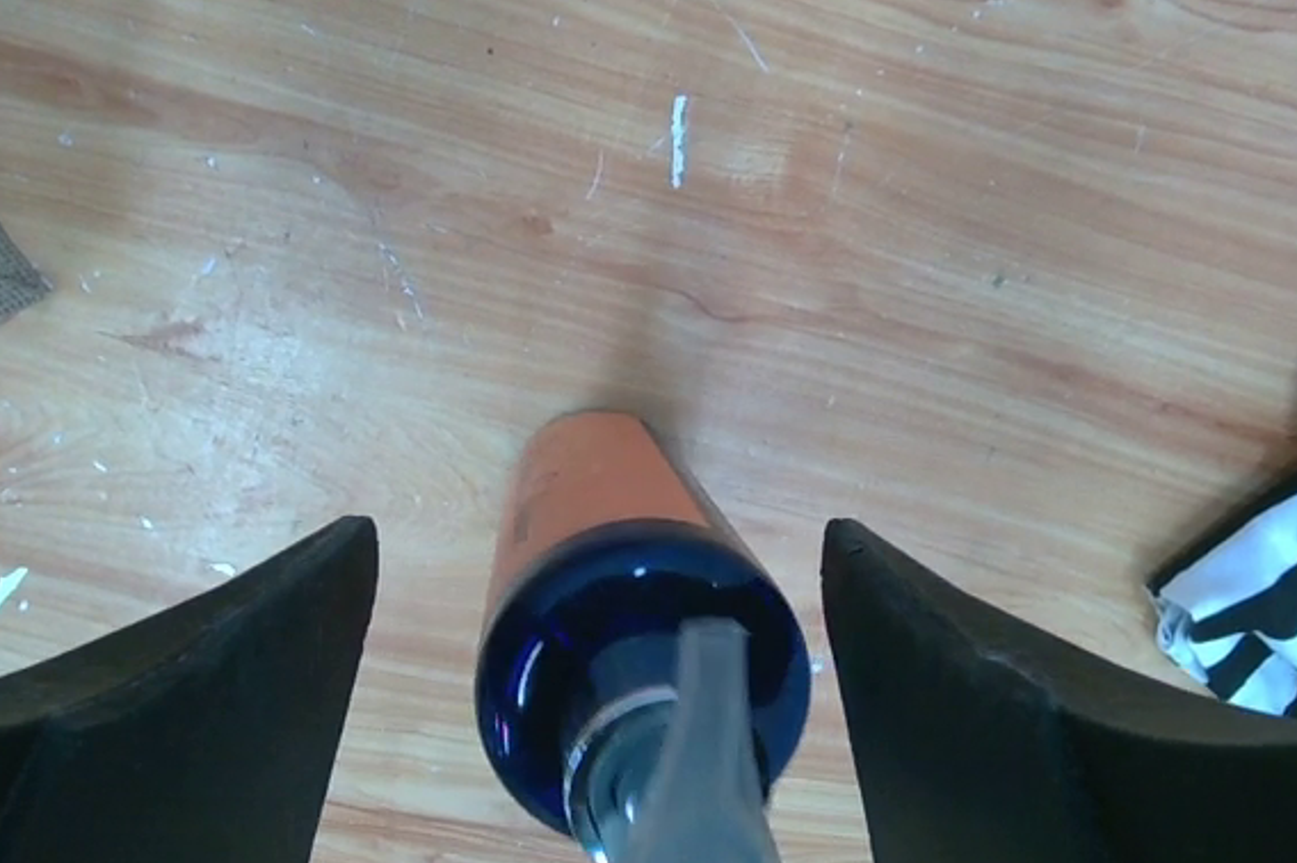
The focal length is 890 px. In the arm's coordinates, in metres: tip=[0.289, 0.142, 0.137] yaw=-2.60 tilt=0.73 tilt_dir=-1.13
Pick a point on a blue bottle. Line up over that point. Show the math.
Blue bottle: at (645, 660)
Where the gripper would land: (596, 542)
Error right in the picture ≈ 0.006 m
Error up in the picture ≈ -0.012 m
Picture right, in the arm's axes = (cos(yaw), sin(yaw)) = (cos(-2.60), sin(-2.60)) = (-0.857, -0.516)
Picture up, in the arm's axes = (-sin(yaw), cos(yaw)) = (0.516, -0.857)
Move = error right × picture right + error up × picture up = 0.006 × (-0.857, -0.516) + (-0.012) × (0.516, -0.857) = (-0.011, 0.007) m
New position = tip + move = (0.289, 0.142) + (-0.011, 0.007) = (0.278, 0.149) m
Length of the move = √((-0.011)² + 0.007²) = 0.013 m
Already lined up (within 0.02 m)? 0.013 < 0.02, so yes
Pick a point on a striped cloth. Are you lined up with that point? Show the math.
Striped cloth: at (1263, 613)
Where the gripper would land: (596, 542)
Error right in the picture ≈ 0.207 m
Error up in the picture ≈ -0.053 m
Picture right, in the arm's axes = (cos(yaw), sin(yaw)) = (cos(-2.60), sin(-2.60)) = (-0.857, -0.516)
Picture up, in the arm's axes = (-sin(yaw), cos(yaw)) = (0.516, -0.857)
Move = error right × picture right + error up × picture up = 0.207 × (-0.857, -0.516) + (-0.053) × (0.516, -0.857) = (-0.205, -0.061) m
New position = tip + move = (0.289, 0.142) + (-0.205, -0.061) = (0.084, 0.081) m
Length of the move = √((-0.205)² + (-0.061)²) = 0.214 m
Lined up (within 0.02 m)? 0.214 ≥ 0.02, so no
